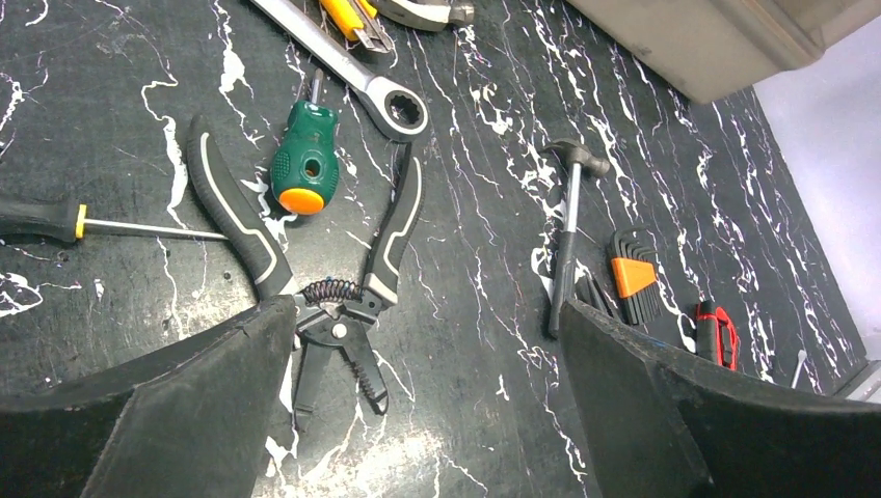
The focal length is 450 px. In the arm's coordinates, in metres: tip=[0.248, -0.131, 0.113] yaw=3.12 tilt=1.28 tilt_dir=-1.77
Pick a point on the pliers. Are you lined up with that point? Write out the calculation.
Pliers: pixel (331, 329)
Spot straight below the gripper: (330, 343)
Gap right in the picture ≈ 0.000 m
Gap up in the picture ≈ 0.008 m
Picture right, in the arm's axes = (cos(yaw), sin(yaw)) = (cos(3.12), sin(3.12)) = (-1.000, 0.022)
Picture up, in the arm's axes = (-sin(yaw), cos(yaw)) = (-0.022, -1.000)
Move = gap right × picture right + gap up × picture up = 0.000 × (-1.000, 0.022) + 0.008 × (-0.022, -1.000) = (0.000, -0.008) m
New position = tip + move = (0.248, -0.131) + (0.000, -0.008) = (0.248, -0.139) m
Distance to move = √(0.000² + (-0.008)²) = 0.008 m
Lined up (within 0.02 m)? 0.008 < 0.02, so yes
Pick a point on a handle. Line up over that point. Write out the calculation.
Handle: pixel (218, 192)
Spot straight below the gripper: (330, 343)
Gap right in the picture ≈ -0.063 m
Gap up in the picture ≈ 0.066 m
Picture right, in the arm's axes = (cos(yaw), sin(yaw)) = (cos(3.12), sin(3.12)) = (-1.000, 0.022)
Picture up, in the arm's axes = (-sin(yaw), cos(yaw)) = (-0.022, -1.000)
Move = gap right × picture right + gap up × picture up = -0.063 × (-1.000, 0.022) + 0.066 × (-0.022, -1.000) = (0.062, -0.067) m
New position = tip + move = (0.248, -0.131) + (0.062, -0.067) = (0.310, -0.198) m
Distance to move = √(0.062² + (-0.067)²) = 0.091 m
Lined up already (within 0.02 m)? 0.091 ≥ 0.02, so no
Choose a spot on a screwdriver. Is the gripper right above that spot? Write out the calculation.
Screwdriver: pixel (50, 218)
Spot straight below the gripper: (330, 343)
Gap right in the picture ≈ -0.122 m
Gap up in the picture ≈ 0.039 m
Picture right, in the arm's axes = (cos(yaw), sin(yaw)) = (cos(3.12), sin(3.12)) = (-1.000, 0.022)
Picture up, in the arm's axes = (-sin(yaw), cos(yaw)) = (-0.022, -1.000)
Move = gap right × picture right + gap up × picture up = -0.122 × (-1.000, 0.022) + 0.039 × (-0.022, -1.000) = (0.121, -0.042) m
New position = tip + move = (0.248, -0.131) + (0.121, -0.042) = (0.369, -0.173) m
Distance to move = √(0.121² + (-0.042)²) = 0.128 m
Lined up (within 0.02 m)? 0.128 ≥ 0.02, so no
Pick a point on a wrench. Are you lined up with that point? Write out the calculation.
Wrench: pixel (393, 104)
Spot straight below the gripper: (330, 343)
Gap right in the picture ≈ 0.030 m
Gap up in the picture ≈ 0.160 m
Picture right, in the arm's axes = (cos(yaw), sin(yaw)) = (cos(3.12), sin(3.12)) = (-1.000, 0.022)
Picture up, in the arm's axes = (-sin(yaw), cos(yaw)) = (-0.022, -1.000)
Move = gap right × picture right + gap up × picture up = 0.030 × (-1.000, 0.022) + 0.160 × (-0.022, -1.000) = (-0.034, -0.159) m
New position = tip + move = (0.248, -0.131) + (-0.034, -0.159) = (0.214, -0.290) m
Distance to move = √((-0.034)² + (-0.159)²) = 0.163 m
Lined up (within 0.02 m)? 0.163 ≥ 0.02, so no
